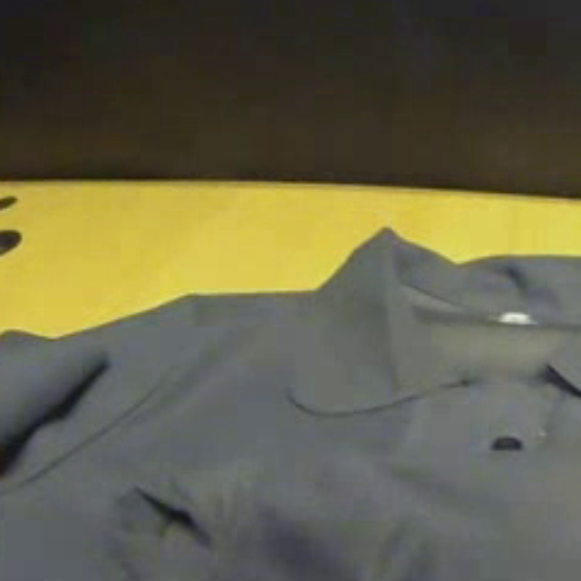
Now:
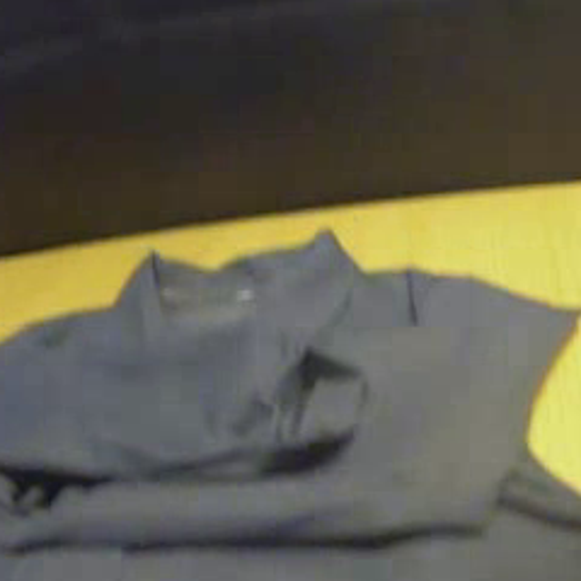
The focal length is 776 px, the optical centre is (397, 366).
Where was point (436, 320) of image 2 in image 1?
out of view
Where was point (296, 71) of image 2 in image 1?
out of view
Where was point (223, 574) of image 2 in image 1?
out of view
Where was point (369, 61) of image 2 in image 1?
out of view
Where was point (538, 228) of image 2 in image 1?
out of view
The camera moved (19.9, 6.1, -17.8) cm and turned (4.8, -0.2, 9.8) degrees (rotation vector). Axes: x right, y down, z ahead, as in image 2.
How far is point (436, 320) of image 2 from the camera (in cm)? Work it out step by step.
In image 1: out of view, so can't triangulate
Depth by eye ≈ 50.1 cm
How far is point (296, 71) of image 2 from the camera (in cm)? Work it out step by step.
In image 1: out of view, so can't triangulate
Depth by eye ≈ 64.0 cm
